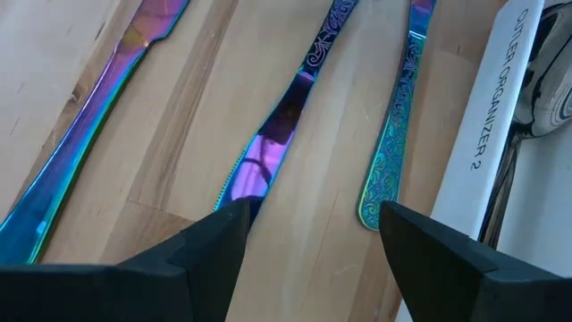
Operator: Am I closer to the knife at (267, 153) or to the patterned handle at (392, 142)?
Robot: the knife
